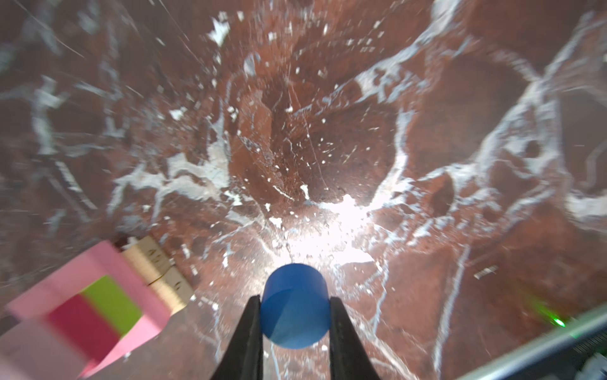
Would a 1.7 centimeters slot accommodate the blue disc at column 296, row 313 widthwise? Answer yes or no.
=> no
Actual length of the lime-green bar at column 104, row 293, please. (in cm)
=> 3.0 centimeters
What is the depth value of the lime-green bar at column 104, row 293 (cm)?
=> 11.1 centimeters
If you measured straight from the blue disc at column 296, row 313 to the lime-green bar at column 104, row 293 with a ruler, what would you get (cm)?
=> 10.4 centimeters
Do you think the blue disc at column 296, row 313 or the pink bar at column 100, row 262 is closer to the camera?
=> the blue disc
